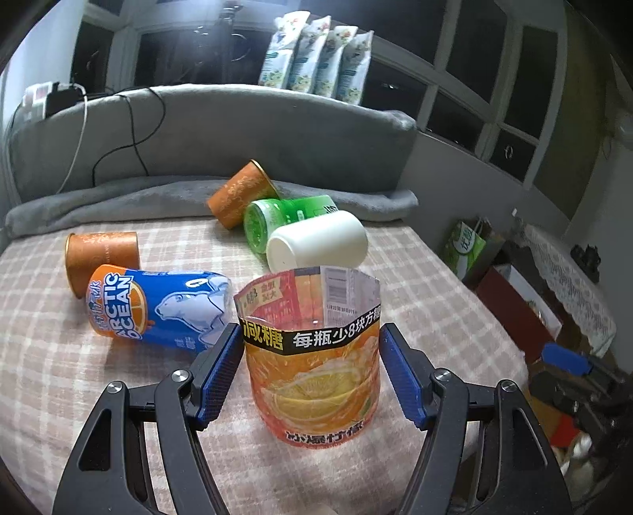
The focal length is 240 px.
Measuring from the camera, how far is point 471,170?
51.8 centimetres

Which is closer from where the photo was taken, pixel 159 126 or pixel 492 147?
pixel 159 126

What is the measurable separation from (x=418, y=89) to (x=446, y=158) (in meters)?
1.003

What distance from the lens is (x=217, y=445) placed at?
0.129m

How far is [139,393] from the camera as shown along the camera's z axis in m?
0.064

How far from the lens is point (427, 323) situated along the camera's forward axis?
26.4 centimetres

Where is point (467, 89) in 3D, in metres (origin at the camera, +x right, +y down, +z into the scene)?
(1.013, -1.134, 1.037)

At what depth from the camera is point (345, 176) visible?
0.438m

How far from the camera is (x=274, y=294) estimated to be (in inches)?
4.35

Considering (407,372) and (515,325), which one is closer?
(407,372)

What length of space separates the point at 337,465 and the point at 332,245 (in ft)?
0.658

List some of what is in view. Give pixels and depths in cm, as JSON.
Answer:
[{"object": "rolled grey blanket", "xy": [158, 202], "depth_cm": 30.2}, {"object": "green cup", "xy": [285, 218], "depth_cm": 27.8}, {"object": "white cup", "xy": [317, 242], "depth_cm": 23.7}, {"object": "orange cut-bottle cup", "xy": [313, 357], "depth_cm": 9.4}, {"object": "blue Arctic Ocean cup", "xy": [158, 305], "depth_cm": 14.8}]

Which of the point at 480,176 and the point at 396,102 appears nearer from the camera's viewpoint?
the point at 480,176

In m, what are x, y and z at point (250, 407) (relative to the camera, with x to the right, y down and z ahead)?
(-0.047, 0.110, 0.160)

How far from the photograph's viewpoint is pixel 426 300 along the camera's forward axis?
0.982ft

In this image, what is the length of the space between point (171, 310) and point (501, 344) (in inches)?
15.18

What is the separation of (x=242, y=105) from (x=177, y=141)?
0.375 feet

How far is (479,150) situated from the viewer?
4.572 ft
